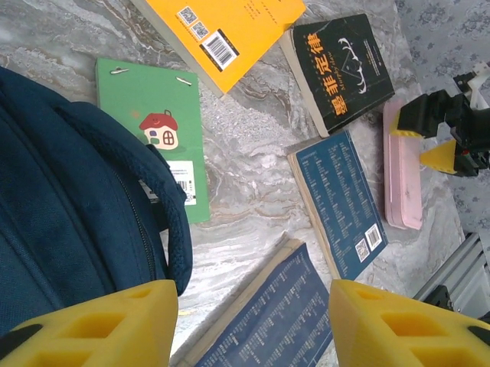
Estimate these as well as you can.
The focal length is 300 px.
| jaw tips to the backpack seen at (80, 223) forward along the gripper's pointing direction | 7.7 cm |
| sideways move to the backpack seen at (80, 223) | Left: 9.9 cm |
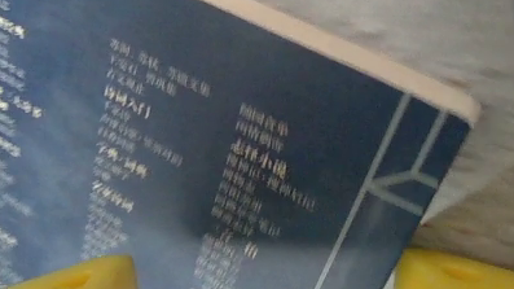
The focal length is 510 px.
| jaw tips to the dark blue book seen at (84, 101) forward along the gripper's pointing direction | 2.1 cm |
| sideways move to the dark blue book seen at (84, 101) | Left: 3.6 cm |
